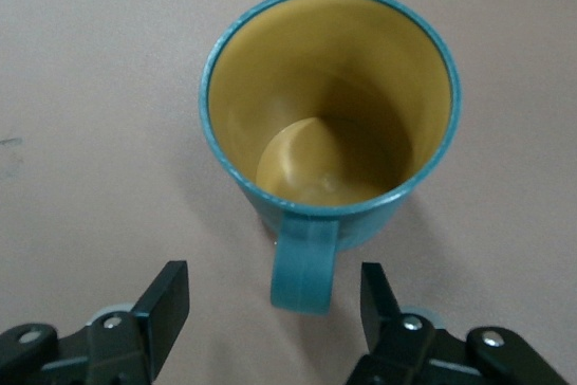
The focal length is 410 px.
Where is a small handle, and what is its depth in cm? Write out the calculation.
Position in the image: (306, 240)
Edge pixels: (298, 311), (311, 217)
Span in pixels = √((311 − 298)² + (311 − 217)²) = 95 px
Actual span ≈ 2.9 cm
Distance from the camera = focal length × actual span ÷ span in pixels = 410 × 2.9 ÷ 95 = 12.5 cm
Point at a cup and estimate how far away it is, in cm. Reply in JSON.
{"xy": [330, 88], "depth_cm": 20.1}
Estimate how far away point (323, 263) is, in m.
0.12
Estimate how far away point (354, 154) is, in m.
0.22
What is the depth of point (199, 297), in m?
0.20
